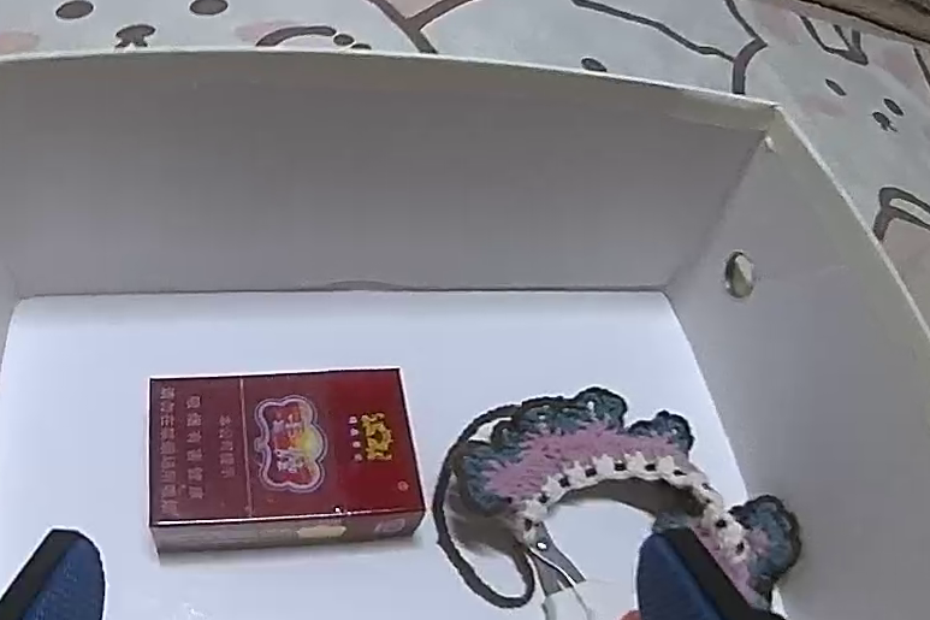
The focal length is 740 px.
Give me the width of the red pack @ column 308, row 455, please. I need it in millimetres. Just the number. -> 57
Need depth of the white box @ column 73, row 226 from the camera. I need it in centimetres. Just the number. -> 25.5
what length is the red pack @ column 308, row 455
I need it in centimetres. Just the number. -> 8.6
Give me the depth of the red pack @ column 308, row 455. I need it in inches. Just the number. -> 9.3
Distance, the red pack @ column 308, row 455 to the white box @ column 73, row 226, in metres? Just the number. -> 0.120
